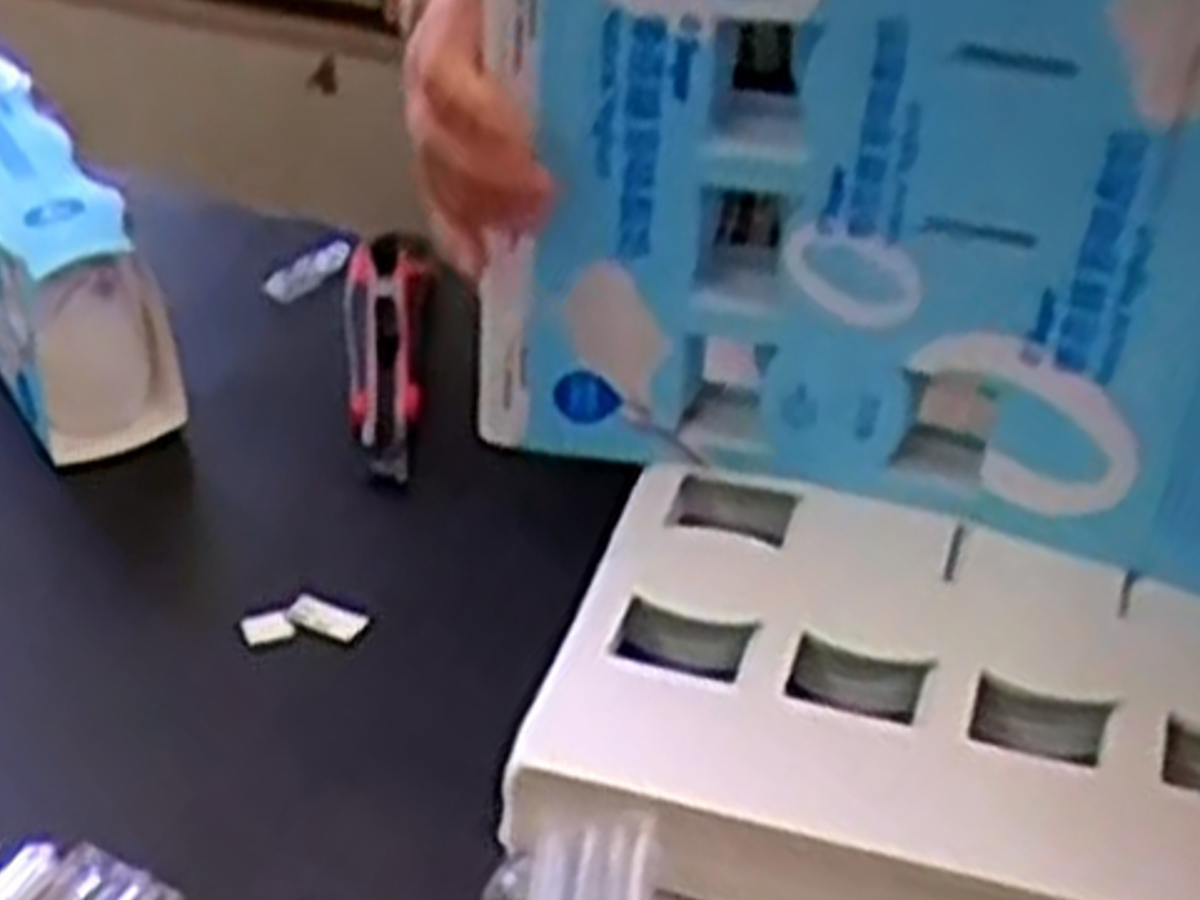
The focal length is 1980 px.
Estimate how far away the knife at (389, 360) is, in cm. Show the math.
Edge pixels: (392, 232), (371, 479)
True size parallel to the image plane: about 11.3 cm
Size in pixels = sqrt((392 - 371)^2 + (479 - 232)^2) = 248 px
Depth = focal length * true size / size in pixels = 1980 * 11.3 / 248 = 90.2 cm
